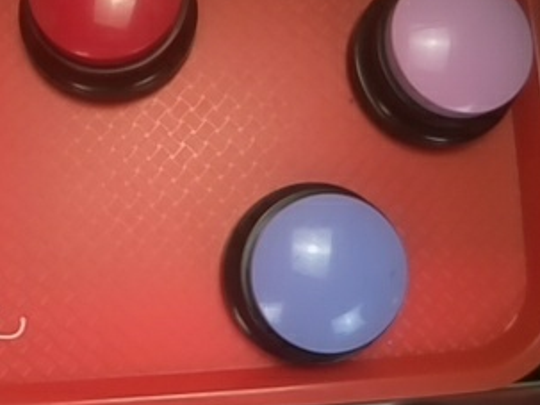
further back: the surface at column 330, row 100 or the red button seen at column 109, row 4: surface at column 330, row 100
the blue-lavender button seen at column 321, row 273 distance from viewpoint (metres): 0.262
the red tray seen at column 148, row 384 camera depth (metres): 0.267
